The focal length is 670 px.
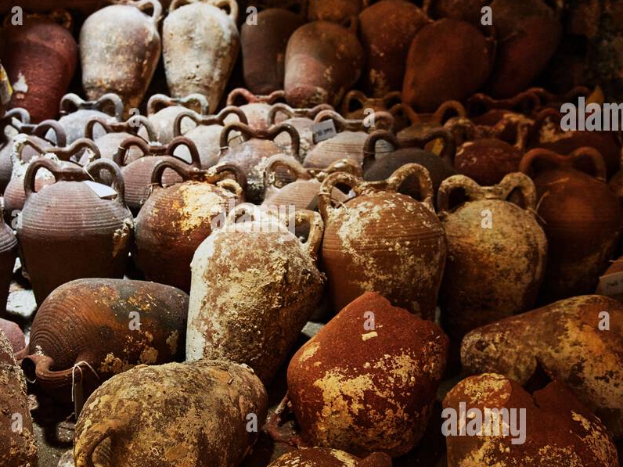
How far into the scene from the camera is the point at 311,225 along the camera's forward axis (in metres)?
2.94

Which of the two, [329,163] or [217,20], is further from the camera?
[217,20]

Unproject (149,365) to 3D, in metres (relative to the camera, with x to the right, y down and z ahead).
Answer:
(-0.57, 0.46, 2.27)

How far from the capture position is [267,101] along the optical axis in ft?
15.5

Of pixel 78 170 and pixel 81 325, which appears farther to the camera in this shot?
pixel 78 170

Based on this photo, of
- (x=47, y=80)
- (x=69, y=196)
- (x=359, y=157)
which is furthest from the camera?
(x=47, y=80)

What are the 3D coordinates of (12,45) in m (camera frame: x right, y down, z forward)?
(-2.11, -1.33, 4.58)

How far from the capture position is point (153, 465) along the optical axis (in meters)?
1.94

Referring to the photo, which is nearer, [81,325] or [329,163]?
[81,325]

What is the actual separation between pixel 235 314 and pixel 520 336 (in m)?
1.09

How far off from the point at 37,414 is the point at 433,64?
138 inches

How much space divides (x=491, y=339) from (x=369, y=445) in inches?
26.7

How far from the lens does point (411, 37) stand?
5.08 meters

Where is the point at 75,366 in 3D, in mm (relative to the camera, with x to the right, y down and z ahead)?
(-869, 490, 2371)

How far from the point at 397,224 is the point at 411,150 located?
886 mm

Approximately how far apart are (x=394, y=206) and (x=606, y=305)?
0.88 metres

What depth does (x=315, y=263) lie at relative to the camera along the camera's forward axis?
9.49ft

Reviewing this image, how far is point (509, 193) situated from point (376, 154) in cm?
77

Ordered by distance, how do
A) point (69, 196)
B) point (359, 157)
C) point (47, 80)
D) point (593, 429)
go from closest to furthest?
1. point (593, 429)
2. point (69, 196)
3. point (359, 157)
4. point (47, 80)

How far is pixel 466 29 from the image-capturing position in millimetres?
4811

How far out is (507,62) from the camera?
508cm

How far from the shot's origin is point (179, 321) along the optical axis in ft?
8.94

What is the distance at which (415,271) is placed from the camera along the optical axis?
283cm
